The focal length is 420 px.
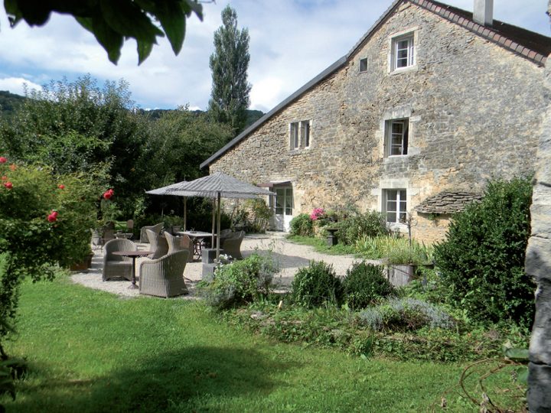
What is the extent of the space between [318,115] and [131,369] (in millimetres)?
14132

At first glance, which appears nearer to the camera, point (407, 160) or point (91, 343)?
point (91, 343)

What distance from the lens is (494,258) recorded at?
16.9 ft

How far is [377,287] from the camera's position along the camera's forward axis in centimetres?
600

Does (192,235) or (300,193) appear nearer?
(192,235)

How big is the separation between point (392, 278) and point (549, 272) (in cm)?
607

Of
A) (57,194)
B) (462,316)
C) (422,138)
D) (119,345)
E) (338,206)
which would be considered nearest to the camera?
(57,194)

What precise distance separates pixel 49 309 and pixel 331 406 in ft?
14.9

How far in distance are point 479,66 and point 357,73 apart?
4578 millimetres

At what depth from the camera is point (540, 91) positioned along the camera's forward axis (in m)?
10.4

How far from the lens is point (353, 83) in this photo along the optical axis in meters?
15.5

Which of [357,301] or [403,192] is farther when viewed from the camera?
[403,192]

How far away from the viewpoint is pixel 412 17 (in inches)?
531

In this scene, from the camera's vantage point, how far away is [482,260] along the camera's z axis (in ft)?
17.5

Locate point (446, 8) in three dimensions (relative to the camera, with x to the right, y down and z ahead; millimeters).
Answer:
(5094, -5891, 12594)

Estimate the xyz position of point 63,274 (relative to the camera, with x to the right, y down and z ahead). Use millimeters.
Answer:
(-4367, 1408, 8695)

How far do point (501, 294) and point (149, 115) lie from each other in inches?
938

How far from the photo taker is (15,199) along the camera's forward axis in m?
3.40

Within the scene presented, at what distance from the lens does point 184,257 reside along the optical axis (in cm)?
714

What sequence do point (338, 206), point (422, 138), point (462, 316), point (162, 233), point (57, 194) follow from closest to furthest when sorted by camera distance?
point (57, 194) → point (462, 316) → point (162, 233) → point (422, 138) → point (338, 206)

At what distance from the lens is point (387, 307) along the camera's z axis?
5.07m

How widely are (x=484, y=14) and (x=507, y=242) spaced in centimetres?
962

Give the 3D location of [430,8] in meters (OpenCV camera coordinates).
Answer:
(4.72, -6.05, 12.88)
